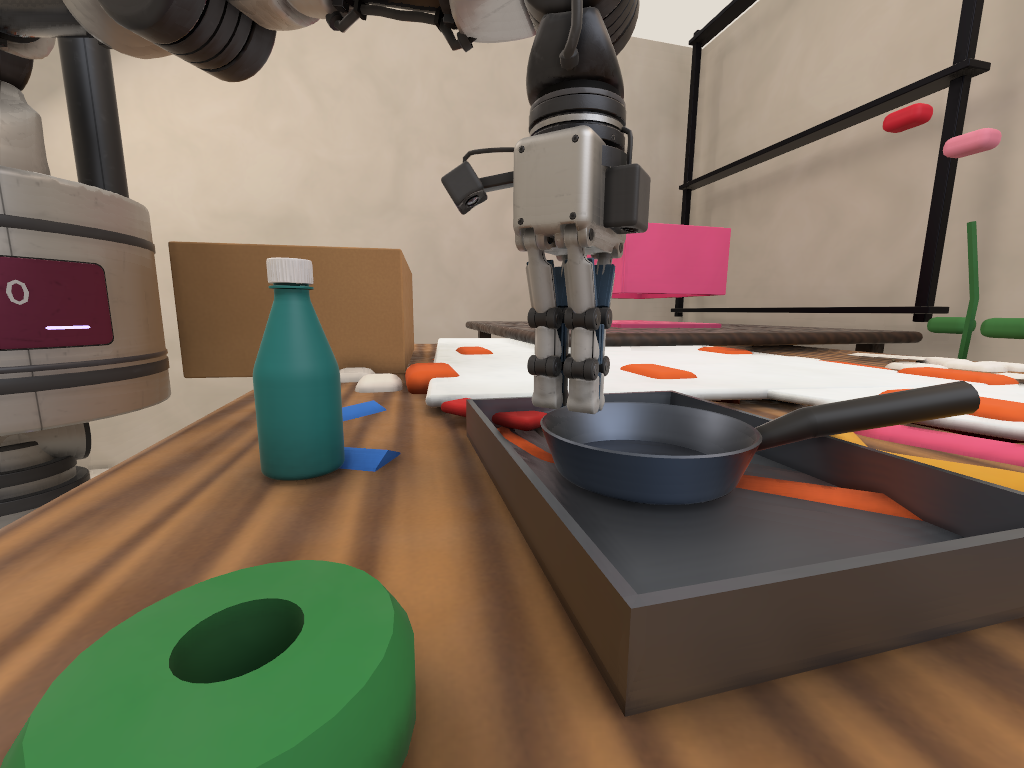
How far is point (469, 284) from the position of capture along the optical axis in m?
2.755

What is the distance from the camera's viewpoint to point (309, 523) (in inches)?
9.48

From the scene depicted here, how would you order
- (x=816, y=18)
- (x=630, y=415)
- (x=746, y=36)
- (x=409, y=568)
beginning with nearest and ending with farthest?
(x=409, y=568) < (x=630, y=415) < (x=816, y=18) < (x=746, y=36)

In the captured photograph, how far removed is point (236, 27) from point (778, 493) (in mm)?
542

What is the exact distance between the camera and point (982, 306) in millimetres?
1553

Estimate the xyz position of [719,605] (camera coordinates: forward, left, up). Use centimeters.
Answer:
(12.9, -6.2, -6.6)

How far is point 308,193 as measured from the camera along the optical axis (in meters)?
2.449

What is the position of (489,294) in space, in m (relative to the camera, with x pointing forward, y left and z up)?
(2.797, 0.144, 0.574)

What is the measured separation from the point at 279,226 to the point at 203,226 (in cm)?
37.4

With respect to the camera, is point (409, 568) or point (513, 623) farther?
point (409, 568)

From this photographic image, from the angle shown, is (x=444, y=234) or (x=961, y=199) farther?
(x=444, y=234)

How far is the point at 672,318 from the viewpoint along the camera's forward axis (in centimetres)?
316.1

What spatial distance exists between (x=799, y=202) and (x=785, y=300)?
494mm

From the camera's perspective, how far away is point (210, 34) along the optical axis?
35.0 cm

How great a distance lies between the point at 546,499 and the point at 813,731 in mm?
109

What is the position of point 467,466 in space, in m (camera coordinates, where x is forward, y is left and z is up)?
(0.331, 0.034, -0.063)

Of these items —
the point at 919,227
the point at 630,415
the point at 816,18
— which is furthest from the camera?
the point at 816,18

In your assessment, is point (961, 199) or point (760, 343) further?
point (961, 199)

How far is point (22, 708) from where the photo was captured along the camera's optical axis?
0.128 m

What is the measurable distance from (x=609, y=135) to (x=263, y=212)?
8.849ft

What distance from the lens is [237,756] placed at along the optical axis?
0.079 m

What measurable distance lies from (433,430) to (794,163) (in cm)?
266.9

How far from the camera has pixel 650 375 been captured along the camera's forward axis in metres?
0.638
